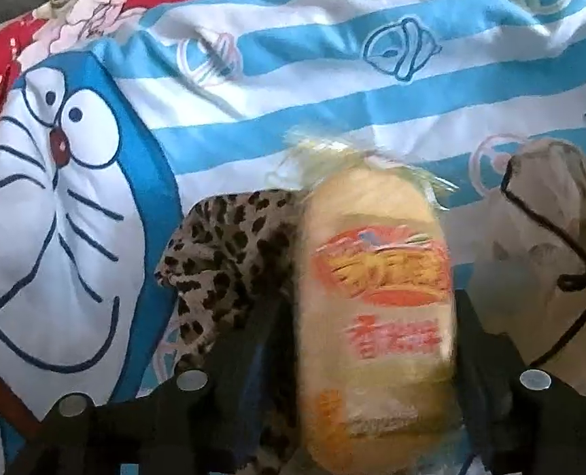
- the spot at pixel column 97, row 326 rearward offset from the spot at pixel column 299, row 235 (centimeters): 5.2
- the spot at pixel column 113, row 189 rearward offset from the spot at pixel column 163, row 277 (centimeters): 2.5
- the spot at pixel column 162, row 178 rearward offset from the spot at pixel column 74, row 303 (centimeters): 2.5
